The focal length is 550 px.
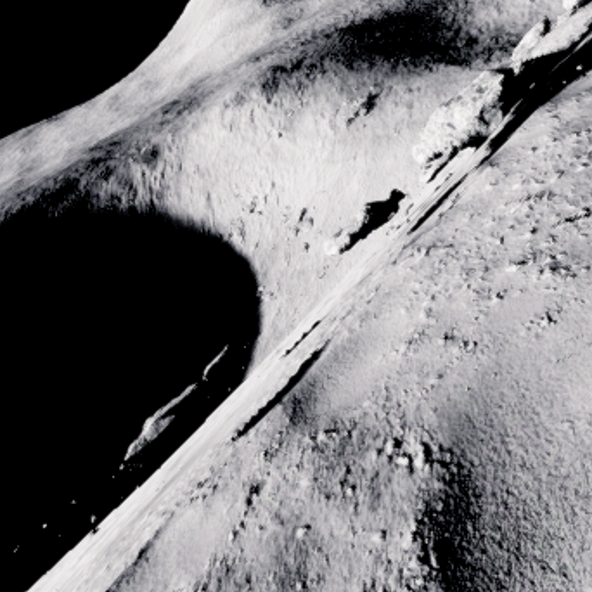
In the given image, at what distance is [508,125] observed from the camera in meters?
7.21

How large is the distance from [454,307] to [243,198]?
212ft

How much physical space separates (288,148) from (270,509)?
209 feet

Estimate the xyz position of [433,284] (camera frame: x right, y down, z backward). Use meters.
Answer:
(0.91, -0.08, -3.56)

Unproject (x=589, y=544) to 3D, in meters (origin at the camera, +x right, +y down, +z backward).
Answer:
(0.85, 0.70, -1.61)

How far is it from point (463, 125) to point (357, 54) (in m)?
68.2

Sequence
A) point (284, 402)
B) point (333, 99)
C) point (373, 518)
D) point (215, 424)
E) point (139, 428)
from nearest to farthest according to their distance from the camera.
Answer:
1. point (373, 518)
2. point (284, 402)
3. point (215, 424)
4. point (139, 428)
5. point (333, 99)

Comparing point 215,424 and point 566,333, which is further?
point 215,424

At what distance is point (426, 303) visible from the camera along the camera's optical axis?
11.2 ft

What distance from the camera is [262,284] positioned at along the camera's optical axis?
5608cm

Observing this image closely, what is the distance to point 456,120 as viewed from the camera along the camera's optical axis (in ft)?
19.6

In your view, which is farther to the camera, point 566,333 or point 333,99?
point 333,99

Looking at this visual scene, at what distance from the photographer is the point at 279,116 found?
6638 cm

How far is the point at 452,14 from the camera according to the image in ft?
224

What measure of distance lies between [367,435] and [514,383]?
2.52 ft

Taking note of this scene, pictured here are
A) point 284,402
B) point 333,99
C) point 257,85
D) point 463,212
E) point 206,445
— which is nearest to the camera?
point 284,402

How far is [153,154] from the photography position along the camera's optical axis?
259 ft

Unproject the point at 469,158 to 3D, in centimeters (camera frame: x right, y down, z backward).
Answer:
(288, -227, -861)

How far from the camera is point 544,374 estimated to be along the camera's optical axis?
2.24m

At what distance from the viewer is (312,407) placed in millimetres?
3316

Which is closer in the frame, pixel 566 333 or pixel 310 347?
pixel 566 333

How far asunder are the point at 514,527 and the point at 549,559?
168 mm

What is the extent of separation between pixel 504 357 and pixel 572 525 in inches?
36.1
